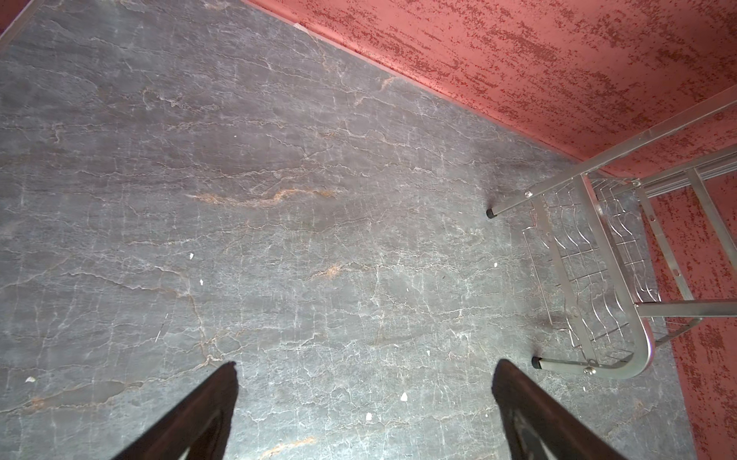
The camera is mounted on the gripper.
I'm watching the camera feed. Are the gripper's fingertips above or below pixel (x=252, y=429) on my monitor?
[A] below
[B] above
B
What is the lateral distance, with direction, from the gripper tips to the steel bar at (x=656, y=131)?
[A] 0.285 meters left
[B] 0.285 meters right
B
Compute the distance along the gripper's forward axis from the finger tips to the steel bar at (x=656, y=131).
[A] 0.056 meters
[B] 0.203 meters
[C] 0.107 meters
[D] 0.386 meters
B
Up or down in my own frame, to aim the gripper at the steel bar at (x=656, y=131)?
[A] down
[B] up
B
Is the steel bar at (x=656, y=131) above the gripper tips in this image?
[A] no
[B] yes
B
